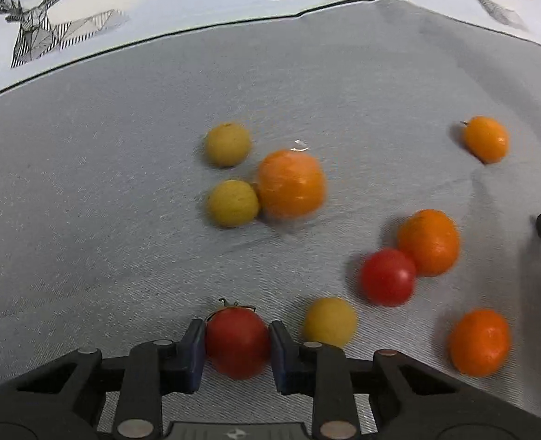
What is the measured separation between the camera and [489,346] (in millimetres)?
147

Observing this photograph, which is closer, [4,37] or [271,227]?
[271,227]

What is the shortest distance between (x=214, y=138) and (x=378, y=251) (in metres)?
0.11

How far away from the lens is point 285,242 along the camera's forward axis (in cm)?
18.6

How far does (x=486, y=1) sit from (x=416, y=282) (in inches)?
19.84

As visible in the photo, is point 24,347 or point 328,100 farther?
point 328,100

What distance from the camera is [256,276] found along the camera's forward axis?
0.18 meters

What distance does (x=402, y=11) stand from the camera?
11.15 inches

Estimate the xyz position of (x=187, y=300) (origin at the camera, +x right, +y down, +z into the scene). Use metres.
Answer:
(-0.042, 0.041, 0.166)

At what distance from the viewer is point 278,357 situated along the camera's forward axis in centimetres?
10.8

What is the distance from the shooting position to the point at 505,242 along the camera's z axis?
0.650 ft

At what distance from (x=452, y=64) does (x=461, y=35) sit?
0.226 ft

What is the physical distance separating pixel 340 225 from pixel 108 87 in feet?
0.63

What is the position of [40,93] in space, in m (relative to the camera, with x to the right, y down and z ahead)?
(-0.183, -0.107, 0.220)

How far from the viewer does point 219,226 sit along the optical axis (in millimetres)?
186

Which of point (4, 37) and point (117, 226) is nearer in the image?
point (117, 226)

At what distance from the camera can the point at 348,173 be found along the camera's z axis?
209mm
